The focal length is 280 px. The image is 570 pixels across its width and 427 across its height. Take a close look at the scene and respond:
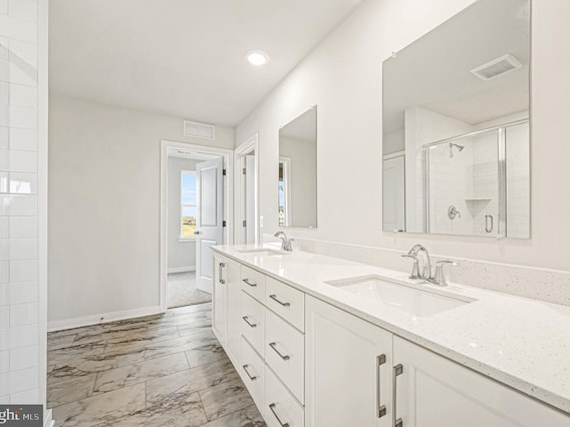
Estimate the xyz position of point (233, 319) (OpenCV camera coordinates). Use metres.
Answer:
(-0.37, 0.77, 2.04)

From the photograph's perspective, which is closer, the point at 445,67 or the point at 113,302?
the point at 445,67

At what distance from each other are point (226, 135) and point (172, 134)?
0.71 meters

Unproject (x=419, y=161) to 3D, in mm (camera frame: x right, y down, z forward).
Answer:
(655, -250, 1325)

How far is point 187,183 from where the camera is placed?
6.26 m

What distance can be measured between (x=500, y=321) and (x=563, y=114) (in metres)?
0.70

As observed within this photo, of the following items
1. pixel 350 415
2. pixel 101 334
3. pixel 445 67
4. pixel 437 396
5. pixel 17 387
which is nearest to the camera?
pixel 437 396

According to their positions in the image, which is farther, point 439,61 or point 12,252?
point 12,252

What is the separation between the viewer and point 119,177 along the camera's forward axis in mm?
3309

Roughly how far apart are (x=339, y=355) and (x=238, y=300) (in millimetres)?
1100

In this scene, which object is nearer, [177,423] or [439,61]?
[439,61]

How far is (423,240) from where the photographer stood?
1.32 m

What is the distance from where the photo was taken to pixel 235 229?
3.95 m

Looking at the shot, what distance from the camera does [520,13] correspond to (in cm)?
97

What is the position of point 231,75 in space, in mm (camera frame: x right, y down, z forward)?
(-488, -1268, 2583)

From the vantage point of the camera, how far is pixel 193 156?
19.2 ft

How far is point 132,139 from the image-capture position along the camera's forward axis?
3.38m

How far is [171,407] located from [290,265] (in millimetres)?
1142

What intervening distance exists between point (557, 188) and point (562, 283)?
304 mm

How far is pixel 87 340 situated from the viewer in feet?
8.99

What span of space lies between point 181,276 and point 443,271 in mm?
5421

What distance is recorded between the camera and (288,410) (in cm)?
124

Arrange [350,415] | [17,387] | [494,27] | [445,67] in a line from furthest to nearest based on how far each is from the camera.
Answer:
[17,387] > [445,67] > [494,27] > [350,415]
